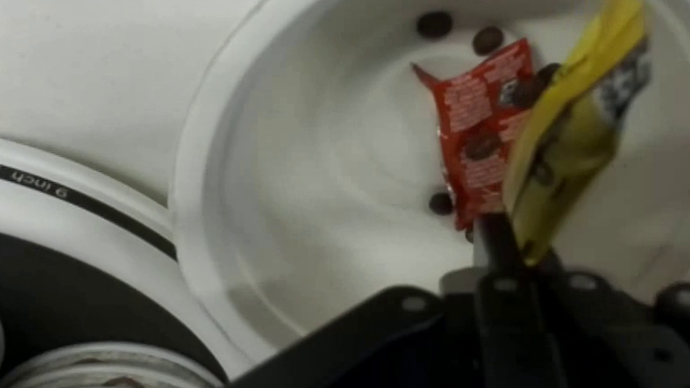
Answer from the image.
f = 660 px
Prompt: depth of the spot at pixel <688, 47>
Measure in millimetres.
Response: Somewhere near 155 mm.

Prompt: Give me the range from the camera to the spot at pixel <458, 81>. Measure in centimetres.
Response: Depth: 19.2 cm.

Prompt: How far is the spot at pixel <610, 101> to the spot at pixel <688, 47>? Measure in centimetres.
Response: My estimate is 4.7 cm.

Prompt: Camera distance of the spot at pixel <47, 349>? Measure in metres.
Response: The spot at pixel <47, 349> sits about 0.224 m away.

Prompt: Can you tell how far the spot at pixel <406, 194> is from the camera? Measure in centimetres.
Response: It's roughly 22.9 cm from the lens.

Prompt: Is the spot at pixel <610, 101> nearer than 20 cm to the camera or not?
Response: yep

